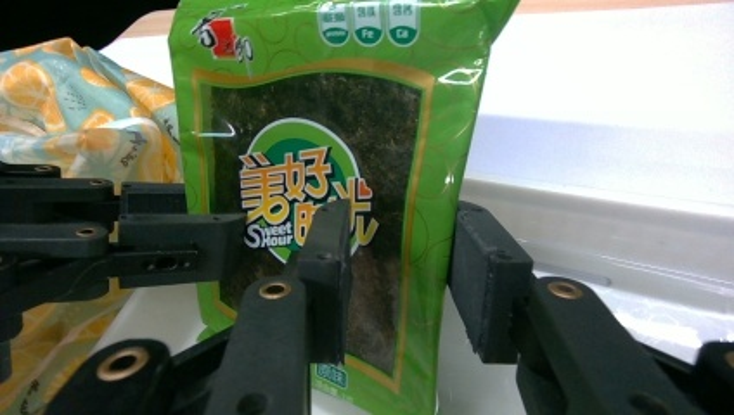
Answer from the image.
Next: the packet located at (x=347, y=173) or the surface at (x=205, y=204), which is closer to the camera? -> Of the packet located at (x=347, y=173) and the surface at (x=205, y=204), the one in front from the camera's view is the packet located at (x=347, y=173).
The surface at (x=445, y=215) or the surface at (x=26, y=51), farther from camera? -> Checking the surface at (x=445, y=215) against the surface at (x=26, y=51), the farther from the camera turns out to be the surface at (x=26, y=51).
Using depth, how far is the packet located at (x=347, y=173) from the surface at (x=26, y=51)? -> Going straight from the packet located at (x=347, y=173) to the surface at (x=26, y=51) covers 27.2 cm.
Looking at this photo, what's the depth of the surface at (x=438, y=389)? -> Measured from the camera, the surface at (x=438, y=389) is 13.7 cm away.
